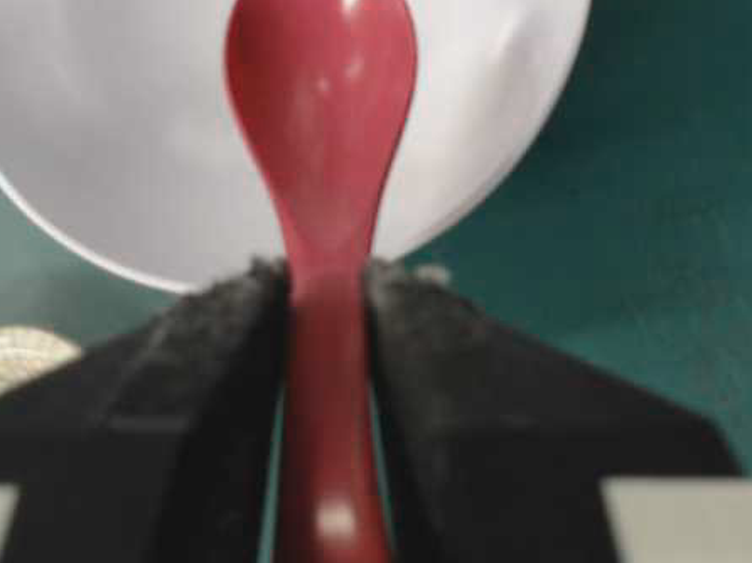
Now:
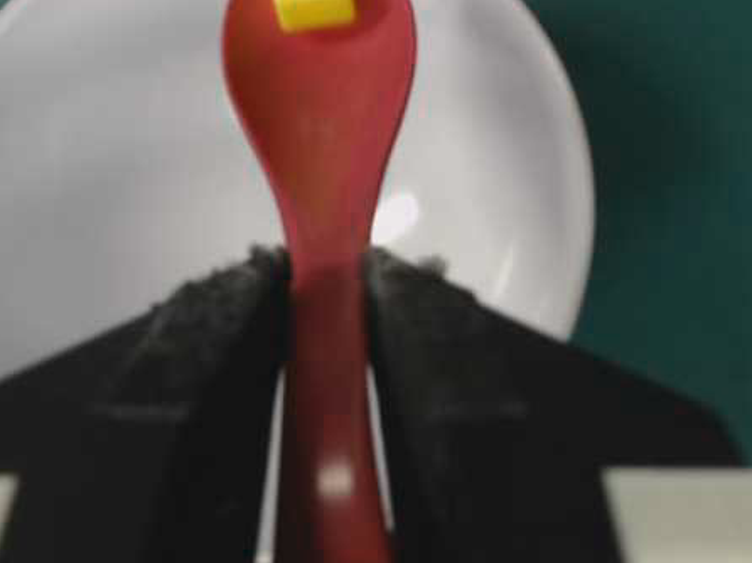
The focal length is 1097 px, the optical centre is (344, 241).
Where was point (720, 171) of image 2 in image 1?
out of view
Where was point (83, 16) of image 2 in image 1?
out of view
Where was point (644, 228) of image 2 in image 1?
out of view
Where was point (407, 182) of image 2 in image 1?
out of view
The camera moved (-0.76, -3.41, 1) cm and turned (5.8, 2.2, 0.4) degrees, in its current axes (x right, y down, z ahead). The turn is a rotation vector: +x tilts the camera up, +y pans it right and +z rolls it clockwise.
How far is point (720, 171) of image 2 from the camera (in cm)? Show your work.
Same point in image 1: out of view, so can't triangulate
Estimated depth ≈ 29.5 cm
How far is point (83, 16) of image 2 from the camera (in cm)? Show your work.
Same point in image 1: out of view, so can't triangulate
Estimated depth ≈ 27.4 cm
